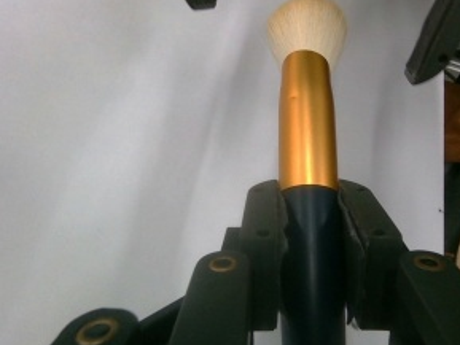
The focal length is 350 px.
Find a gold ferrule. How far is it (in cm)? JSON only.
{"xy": [307, 148], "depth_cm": 8.6}
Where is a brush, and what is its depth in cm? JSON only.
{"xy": [307, 24], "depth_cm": 9.7}
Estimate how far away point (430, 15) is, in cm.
12.5
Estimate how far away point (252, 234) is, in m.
0.07
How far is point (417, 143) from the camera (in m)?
0.21
